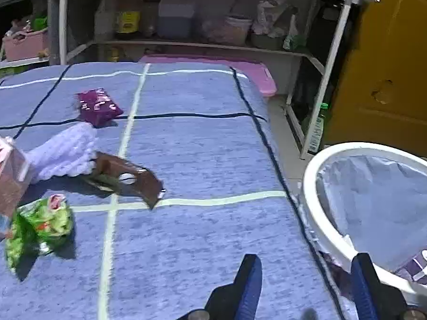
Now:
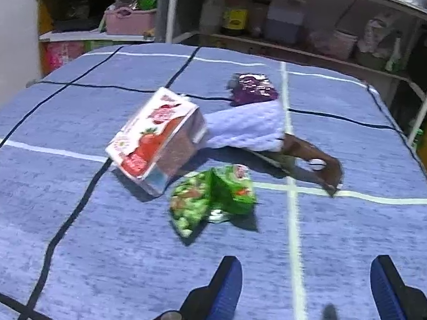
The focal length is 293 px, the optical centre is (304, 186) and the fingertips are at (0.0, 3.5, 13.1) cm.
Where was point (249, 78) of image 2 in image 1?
[89, 96]
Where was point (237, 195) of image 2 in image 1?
[40, 230]
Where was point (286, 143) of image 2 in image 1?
[97, 163]
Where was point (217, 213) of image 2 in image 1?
[44, 246]
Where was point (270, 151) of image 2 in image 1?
[85, 174]
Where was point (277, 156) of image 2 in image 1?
[95, 176]
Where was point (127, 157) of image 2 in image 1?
out of view
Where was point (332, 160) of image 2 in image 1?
[143, 172]
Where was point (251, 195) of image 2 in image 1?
[58, 225]
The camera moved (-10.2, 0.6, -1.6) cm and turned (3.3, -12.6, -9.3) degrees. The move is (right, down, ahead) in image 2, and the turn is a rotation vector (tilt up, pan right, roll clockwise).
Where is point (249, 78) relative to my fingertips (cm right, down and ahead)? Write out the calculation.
Match in image 1: (89, 96)
Lens distortion: too large to triangulate
Depth: about 31.9 cm
Right of the camera: about -6.4 cm
Down from the camera: about -12.5 cm
From the fingertips = (right, down, depth) - fingertips = (-6.4, -12.5, 31.9) - (0.0, 3.5, 13.1) = (-6.4, -16.0, 18.8) cm
Would the fingertips close on that exact spot? no
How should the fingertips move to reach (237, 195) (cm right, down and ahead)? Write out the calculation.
Match in image 1: (40, 230)
Lens distortion: too large to triangulate
Depth: about 18.6 cm
Right of the camera = (x - centre x) * depth / focal length = (237 - 304) * 18.6 / 293 = -4.3 cm
Down from the camera = (y - centre y) * depth / focal length = (195 - 186) * 18.6 / 293 = 0.6 cm
From the fingertips = (right, down, depth) - fingertips = (-4.3, 0.6, 18.6) - (0.0, 3.5, 13.1) = (-4.3, -2.9, 5.5) cm
Would the fingertips close on that exact spot? no
